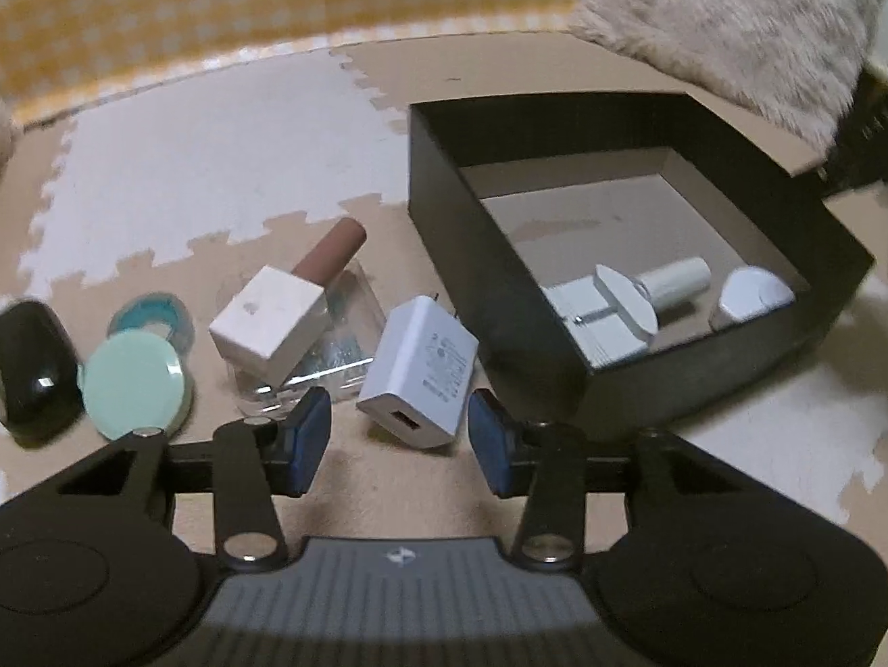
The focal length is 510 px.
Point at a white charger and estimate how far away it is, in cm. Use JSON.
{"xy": [417, 381], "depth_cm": 17.2}
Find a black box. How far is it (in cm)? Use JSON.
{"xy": [481, 149], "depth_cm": 27.4}
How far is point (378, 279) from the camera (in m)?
0.255
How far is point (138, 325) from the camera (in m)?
0.223
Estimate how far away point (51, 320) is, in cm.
20.2
